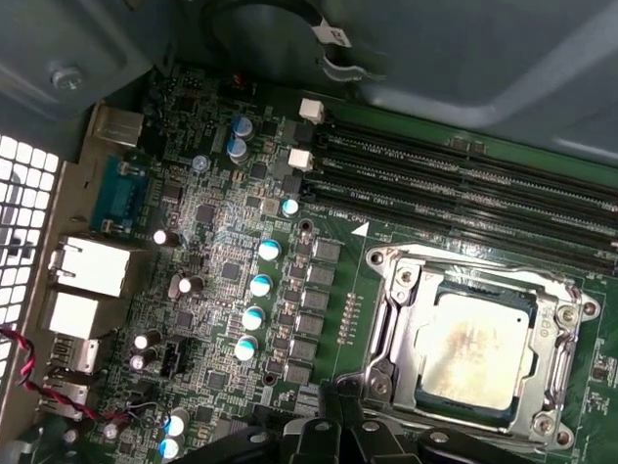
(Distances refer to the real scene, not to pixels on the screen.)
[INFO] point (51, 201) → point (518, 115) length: 17 cm
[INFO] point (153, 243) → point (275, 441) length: 10 cm
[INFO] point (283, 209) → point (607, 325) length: 15 cm
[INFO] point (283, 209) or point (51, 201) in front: point (51, 201)
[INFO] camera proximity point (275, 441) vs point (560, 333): point (275, 441)
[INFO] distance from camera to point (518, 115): 15 cm
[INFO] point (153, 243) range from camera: 16 cm
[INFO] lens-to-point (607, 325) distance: 16 cm
